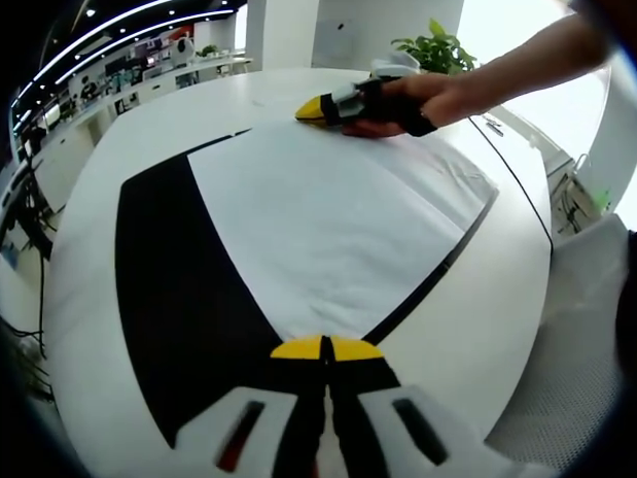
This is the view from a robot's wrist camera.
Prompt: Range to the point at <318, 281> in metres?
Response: About 0.146 m.

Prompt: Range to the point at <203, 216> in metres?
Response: About 0.177 m.

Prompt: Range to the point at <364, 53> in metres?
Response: About 2.064 m.

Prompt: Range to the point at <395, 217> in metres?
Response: About 0.186 m.

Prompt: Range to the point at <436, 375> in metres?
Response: About 0.109 m.

